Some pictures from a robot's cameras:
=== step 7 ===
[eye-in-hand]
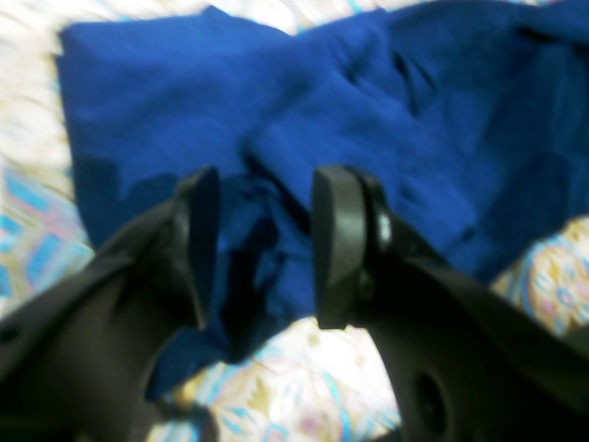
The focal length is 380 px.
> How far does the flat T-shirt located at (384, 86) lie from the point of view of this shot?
around 24.4 cm
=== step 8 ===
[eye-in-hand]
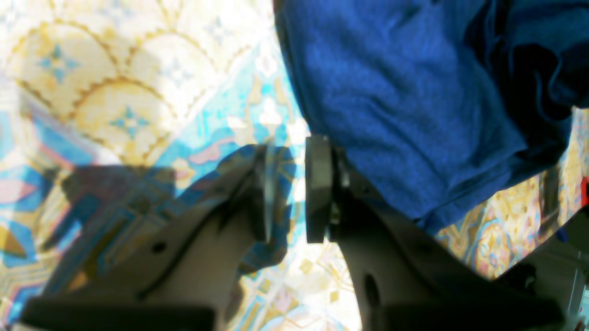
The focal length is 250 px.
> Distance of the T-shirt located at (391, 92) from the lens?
around 13.3 cm
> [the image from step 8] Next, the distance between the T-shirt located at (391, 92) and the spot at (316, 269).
around 11.1 cm
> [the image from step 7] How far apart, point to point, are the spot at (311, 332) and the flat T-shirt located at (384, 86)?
around 15.9 cm
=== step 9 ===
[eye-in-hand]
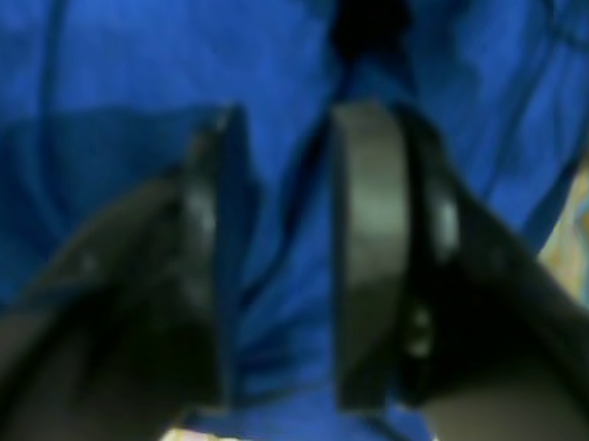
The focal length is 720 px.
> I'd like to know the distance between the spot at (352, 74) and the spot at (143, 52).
around 6.2 cm
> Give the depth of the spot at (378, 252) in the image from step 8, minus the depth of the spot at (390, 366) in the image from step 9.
-2.7 cm
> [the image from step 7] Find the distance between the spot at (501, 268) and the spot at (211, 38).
around 23.6 cm
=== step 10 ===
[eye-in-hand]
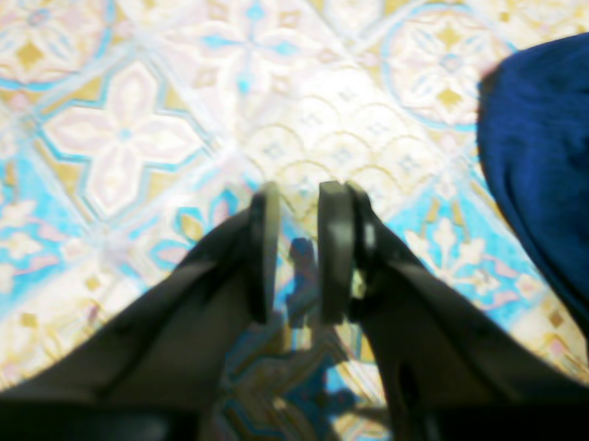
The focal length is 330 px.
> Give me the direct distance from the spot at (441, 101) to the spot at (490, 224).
around 7.9 cm
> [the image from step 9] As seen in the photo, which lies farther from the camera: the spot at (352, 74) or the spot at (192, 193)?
the spot at (352, 74)
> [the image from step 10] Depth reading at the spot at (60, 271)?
around 17.7 cm
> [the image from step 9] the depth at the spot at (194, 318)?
around 9.4 cm
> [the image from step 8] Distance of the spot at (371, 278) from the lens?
around 7.8 cm
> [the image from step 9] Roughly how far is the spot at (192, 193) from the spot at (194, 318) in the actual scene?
around 1.6 cm
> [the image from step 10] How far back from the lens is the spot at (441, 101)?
around 19.7 cm
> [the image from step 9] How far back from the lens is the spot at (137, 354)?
around 8.8 cm
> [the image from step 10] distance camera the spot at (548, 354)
around 17.2 cm
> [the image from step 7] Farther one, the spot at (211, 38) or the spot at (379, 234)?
the spot at (211, 38)
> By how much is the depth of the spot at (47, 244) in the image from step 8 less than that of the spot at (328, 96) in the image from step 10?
10.5 cm
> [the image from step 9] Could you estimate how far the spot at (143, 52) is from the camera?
around 18.0 cm
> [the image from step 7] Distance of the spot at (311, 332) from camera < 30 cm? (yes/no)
yes
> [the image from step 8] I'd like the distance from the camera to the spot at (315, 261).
around 15.2 cm
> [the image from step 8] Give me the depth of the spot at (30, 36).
around 8.5 cm
